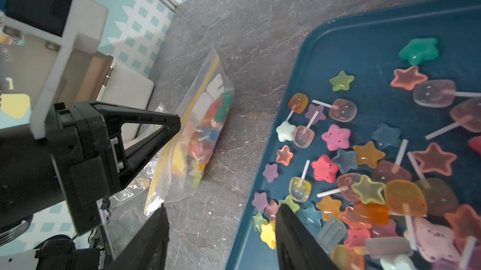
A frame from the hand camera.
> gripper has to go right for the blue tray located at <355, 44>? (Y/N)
Y
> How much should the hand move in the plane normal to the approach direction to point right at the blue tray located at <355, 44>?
155 mm right and 61 mm up
